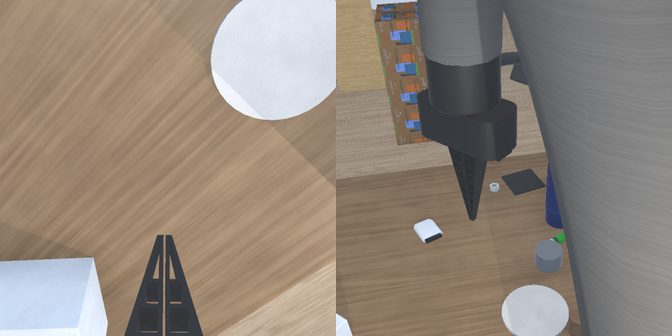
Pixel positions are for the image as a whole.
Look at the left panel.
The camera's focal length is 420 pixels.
Question: Q: distance between the coaster at (280,55) and the box at (20,299)?
Answer: Approx. 274 millimeters

Question: Find the depth of the box at (20,299).
Answer: Approx. 345 millimeters

Question: What's the distance to point (98,160) from the camera position?
Answer: Approx. 328 millimeters

Question: Distance of point (45,267) from the lens?
Answer: Approx. 375 millimeters

Question: The coaster at (280,55) — depth?
Answer: Approx. 280 millimeters

Question: What's the distance to point (329,27) from the camera position?
Answer: Approx. 270 millimeters

Question: Estimate depth: point (125,174).
Answer: Approx. 335 millimeters

